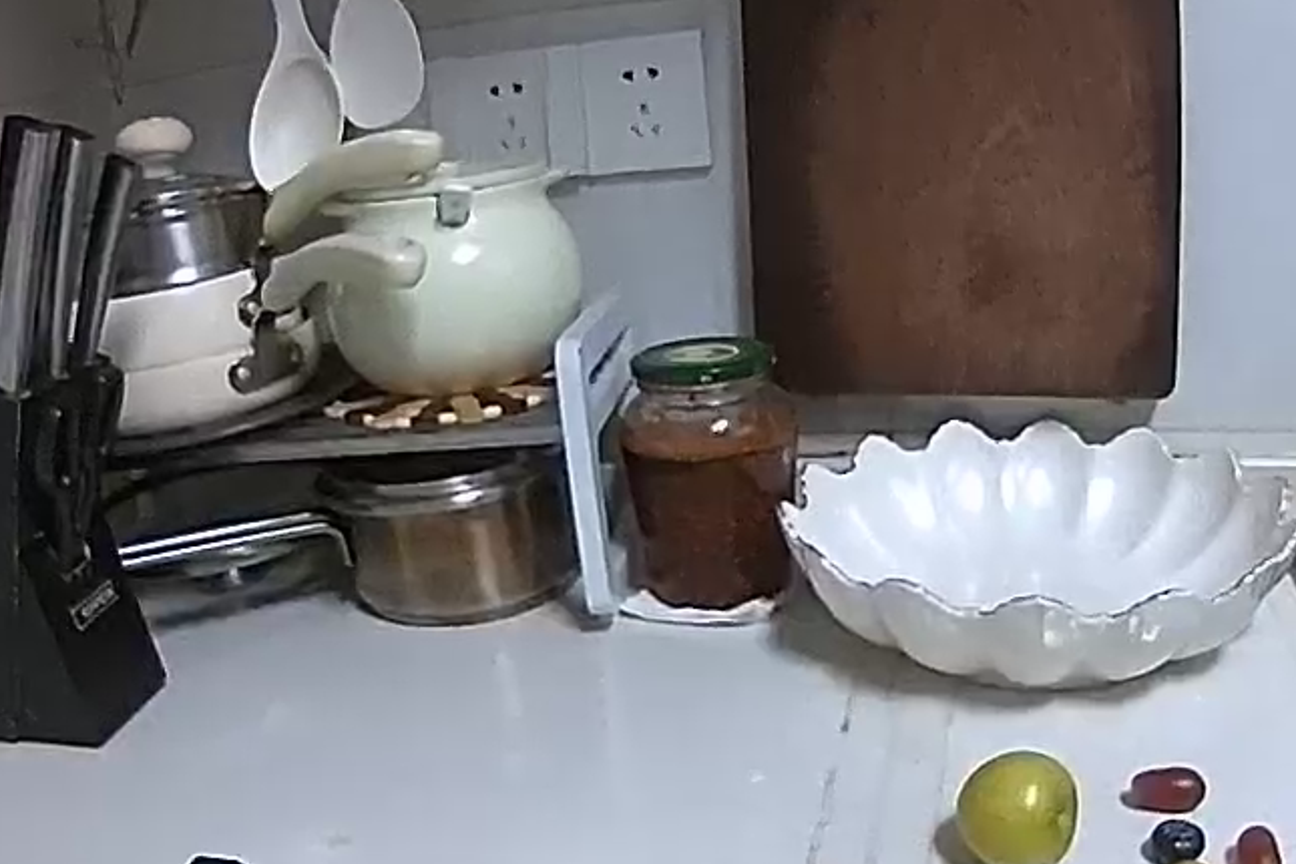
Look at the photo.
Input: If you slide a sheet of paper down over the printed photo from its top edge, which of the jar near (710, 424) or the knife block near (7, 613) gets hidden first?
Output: the jar
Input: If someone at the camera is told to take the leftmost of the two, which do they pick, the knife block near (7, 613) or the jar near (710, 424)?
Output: the knife block
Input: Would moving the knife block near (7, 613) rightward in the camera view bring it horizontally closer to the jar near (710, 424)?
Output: yes
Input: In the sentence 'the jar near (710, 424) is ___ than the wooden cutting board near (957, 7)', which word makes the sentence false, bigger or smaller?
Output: bigger
